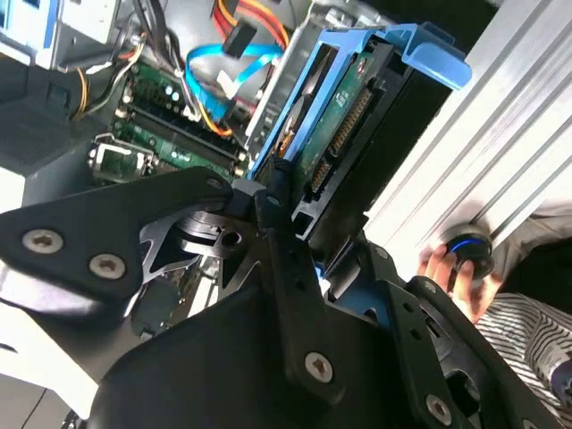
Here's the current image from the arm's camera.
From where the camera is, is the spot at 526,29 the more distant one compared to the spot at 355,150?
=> yes
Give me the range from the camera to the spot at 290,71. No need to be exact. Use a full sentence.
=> The depth of the spot at 290,71 is 260 millimetres.
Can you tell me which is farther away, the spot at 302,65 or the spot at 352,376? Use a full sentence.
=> When the spot at 302,65 and the spot at 352,376 are compared by camera distance, the farther is the spot at 302,65.
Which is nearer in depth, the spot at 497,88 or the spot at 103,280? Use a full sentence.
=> Comparing the spot at 497,88 and the spot at 103,280, the smaller distance from the camera belongs to the spot at 103,280.
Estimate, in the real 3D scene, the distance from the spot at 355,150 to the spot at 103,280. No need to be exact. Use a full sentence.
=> The actual distance between the spot at 355,150 and the spot at 103,280 is close to 81 millimetres.
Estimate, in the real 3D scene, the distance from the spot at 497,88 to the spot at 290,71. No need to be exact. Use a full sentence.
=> The spot at 290,71 lies at a distance from the spot at 497,88 of about 275 millimetres.
